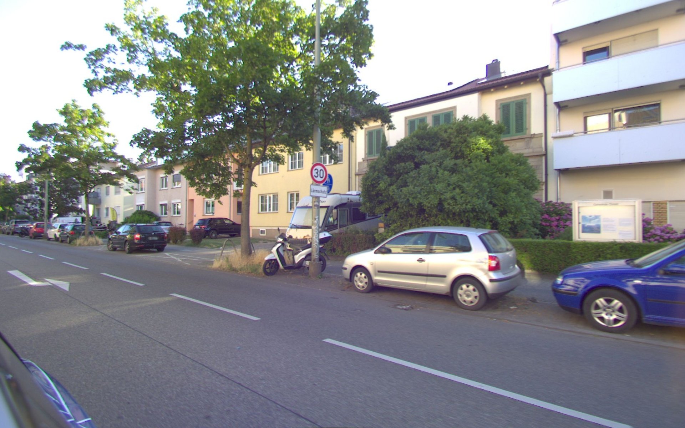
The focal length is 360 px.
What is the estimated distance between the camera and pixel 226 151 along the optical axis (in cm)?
1280

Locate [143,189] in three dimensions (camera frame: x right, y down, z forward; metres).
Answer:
(-23.49, -2.74, 43.13)

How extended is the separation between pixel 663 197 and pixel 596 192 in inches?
81.5

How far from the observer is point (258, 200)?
29508 mm

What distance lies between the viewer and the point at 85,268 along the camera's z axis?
39.0 feet

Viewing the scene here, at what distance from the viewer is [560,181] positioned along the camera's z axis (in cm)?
1547

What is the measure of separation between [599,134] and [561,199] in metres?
3.11

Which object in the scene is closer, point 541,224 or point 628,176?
point 541,224

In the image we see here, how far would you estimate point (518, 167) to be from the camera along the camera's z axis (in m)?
11.0

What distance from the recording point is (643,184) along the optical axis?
13737 millimetres

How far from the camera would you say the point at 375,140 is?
2204 cm

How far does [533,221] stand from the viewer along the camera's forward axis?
35.9 ft

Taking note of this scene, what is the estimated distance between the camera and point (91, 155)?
865 inches

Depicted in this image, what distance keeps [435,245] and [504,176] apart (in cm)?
505

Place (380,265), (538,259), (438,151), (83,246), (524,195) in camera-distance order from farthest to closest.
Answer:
1. (83,246)
2. (438,151)
3. (524,195)
4. (538,259)
5. (380,265)

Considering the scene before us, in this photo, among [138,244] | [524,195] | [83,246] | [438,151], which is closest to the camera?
[524,195]

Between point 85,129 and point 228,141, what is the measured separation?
56.4ft

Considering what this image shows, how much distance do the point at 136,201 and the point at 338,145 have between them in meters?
40.3

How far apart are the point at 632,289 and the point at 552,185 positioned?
480 inches

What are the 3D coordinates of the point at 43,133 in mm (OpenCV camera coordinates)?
(-18550, -4887, 22476)

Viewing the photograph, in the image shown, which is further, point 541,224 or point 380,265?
point 541,224

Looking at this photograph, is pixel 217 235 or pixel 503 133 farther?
pixel 217 235

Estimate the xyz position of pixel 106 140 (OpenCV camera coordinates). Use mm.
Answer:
(-16086, -4875, 24806)
